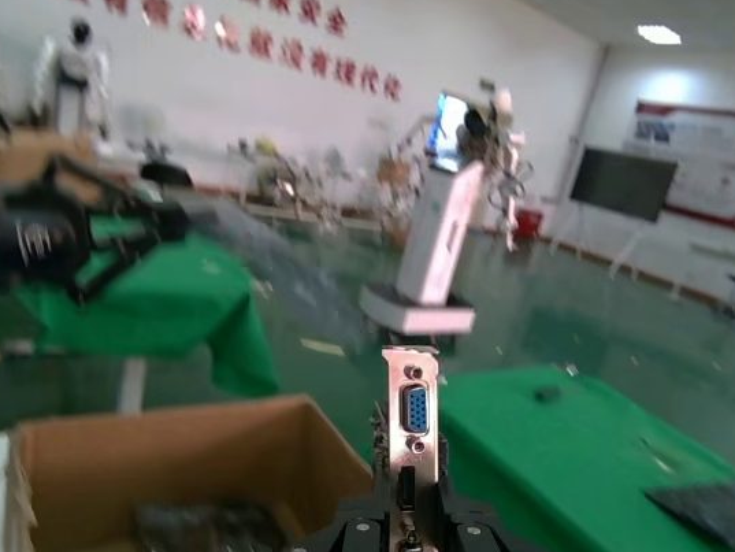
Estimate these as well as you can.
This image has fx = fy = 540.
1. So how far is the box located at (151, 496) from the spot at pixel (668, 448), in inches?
Roughly 43.3 inches.
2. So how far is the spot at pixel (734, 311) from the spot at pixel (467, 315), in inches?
Roughly 202.0 inches.
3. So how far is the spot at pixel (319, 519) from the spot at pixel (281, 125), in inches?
Roughly 259.2 inches.
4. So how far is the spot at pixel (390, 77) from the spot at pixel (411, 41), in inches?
Roughly 21.7 inches.
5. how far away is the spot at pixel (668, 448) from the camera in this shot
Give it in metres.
Roughly 1.175 metres.
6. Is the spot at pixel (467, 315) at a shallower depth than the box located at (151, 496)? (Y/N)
N.
